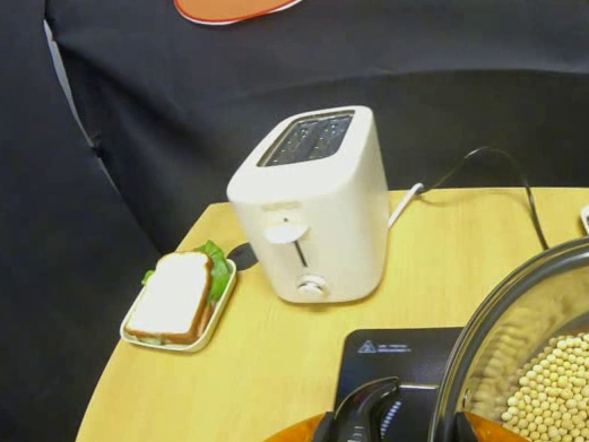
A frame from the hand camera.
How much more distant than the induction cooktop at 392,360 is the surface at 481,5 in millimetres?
around 140 mm

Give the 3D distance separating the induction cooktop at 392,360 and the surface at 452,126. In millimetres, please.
around 418 mm

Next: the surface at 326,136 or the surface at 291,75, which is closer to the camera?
the surface at 326,136

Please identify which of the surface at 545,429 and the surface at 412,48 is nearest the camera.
the surface at 545,429

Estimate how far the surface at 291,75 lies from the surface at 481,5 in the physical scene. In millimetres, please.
around 299 mm

